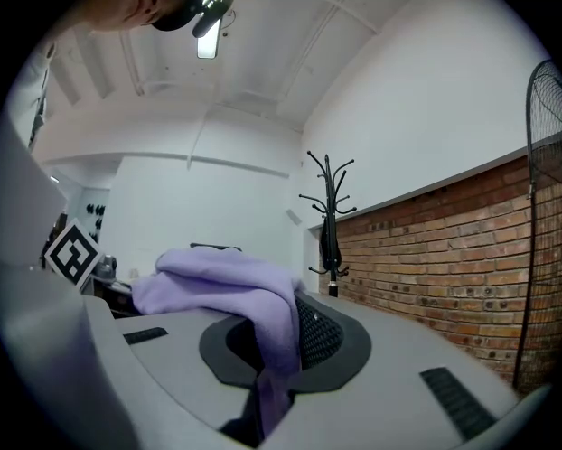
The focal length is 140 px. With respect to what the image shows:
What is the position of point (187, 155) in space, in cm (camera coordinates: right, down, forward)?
(-112.3, -82.2, 135.4)

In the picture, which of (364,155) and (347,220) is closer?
(364,155)

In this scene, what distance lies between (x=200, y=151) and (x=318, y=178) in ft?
4.730

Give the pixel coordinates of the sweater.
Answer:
(238, 284)

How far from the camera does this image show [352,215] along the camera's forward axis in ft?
3.213

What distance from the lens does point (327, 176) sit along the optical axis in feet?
2.483

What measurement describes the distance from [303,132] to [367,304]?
7.776 ft

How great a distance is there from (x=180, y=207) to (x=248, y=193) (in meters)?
0.769

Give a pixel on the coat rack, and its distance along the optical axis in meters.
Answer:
(331, 229), 0.696 meters

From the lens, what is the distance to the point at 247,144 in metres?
1.616

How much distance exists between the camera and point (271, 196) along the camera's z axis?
1.641 meters

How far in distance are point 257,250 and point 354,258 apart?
0.970m

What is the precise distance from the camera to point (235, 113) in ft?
5.419

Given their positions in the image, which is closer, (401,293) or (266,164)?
(401,293)

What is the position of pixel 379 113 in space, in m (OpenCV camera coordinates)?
(0.684, -0.791, 0.664)

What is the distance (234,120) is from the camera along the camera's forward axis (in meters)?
1.623

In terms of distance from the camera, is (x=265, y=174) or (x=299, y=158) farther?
(x=299, y=158)

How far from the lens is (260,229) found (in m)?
1.520

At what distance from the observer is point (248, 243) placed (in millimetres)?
1442
